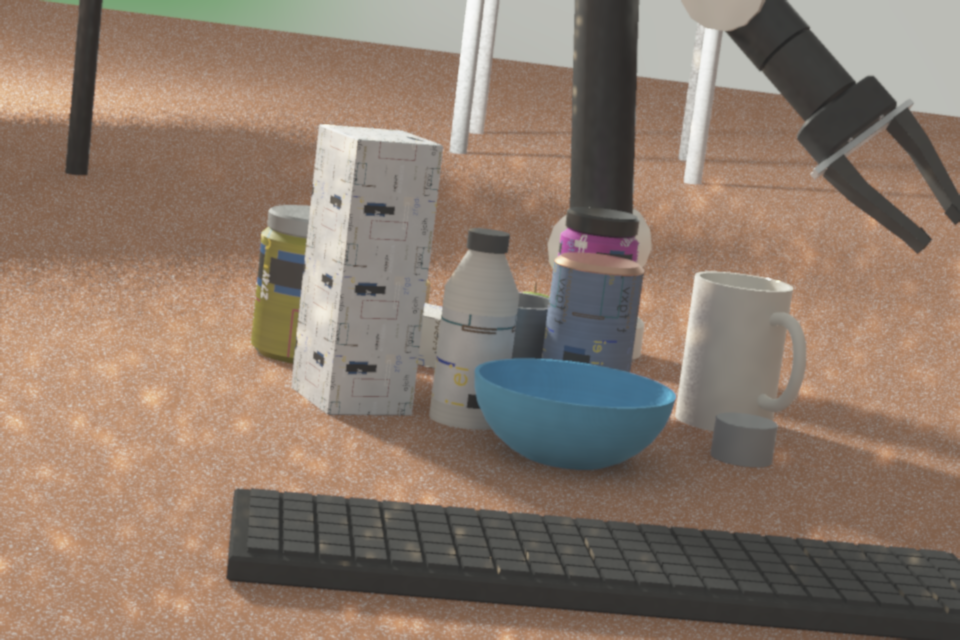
Question: Say which is nearer to the lens: the bowl at (571, 423) or the surface at (547, 280). Return JSON.
Answer: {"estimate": "bowl at (571, 423)"}

Question: Say which is nearer to the lens: the cylinder at (744, 440) or the surface at (171, 302). Return JSON.
Answer: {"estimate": "cylinder at (744, 440)"}

Question: Say which is nearer to the lens: the surface at (566, 71) or the bottle at (473, 327). Return JSON.
Answer: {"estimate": "bottle at (473, 327)"}

Question: Say which is nearer to the lens: the mug at (738, 349) or the surface at (282, 504). Return JSON.
Answer: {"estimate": "surface at (282, 504)"}

Question: Say which is nearer to the lens: the surface at (637, 422) or the surface at (572, 610). Return JSON.
Answer: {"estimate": "surface at (572, 610)"}

Question: Tell me the distance from the viewpoint to the surface at (723, 549). Use cm. Return JSON.
Answer: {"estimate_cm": 116}

Question: What's the spatial distance between the bottle at (473, 327) and the cylinder at (744, 440), in cm? Return JSON.
Answer: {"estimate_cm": 21}

